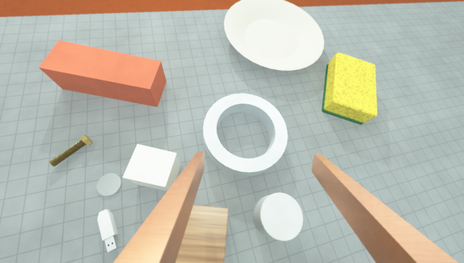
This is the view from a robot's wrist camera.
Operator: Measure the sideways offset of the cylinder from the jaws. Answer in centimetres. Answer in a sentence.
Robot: Centering the tool tip on the cylinder calls for a sideways translation of 2.3 cm to the right.
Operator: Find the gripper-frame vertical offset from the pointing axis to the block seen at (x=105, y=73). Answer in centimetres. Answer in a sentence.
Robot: In the eye-in-hand camera, the up/down gap between the gripper's aim and the block seen at (x=105, y=73) is 7.2 cm up.
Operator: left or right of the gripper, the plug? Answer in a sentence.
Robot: Relative to the gripper, the plug is on the left.
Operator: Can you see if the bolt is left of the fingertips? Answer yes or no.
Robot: yes
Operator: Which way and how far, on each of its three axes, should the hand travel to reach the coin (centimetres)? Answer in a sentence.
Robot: To bring the fingertips to the coin, the gripper must move 16.2 cm to the left, 4.6 cm down and 2.9 cm forward.
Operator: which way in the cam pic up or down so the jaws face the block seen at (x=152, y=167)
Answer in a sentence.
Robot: In the camera picture, the vertical way to aim at the block seen at (x=152, y=167) is down.
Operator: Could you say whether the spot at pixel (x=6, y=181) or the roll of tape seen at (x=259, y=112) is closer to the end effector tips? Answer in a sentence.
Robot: Between the roll of tape and the spot at pixel (x=6, y=181), the end-of-arm tool is nearest to the roll of tape.
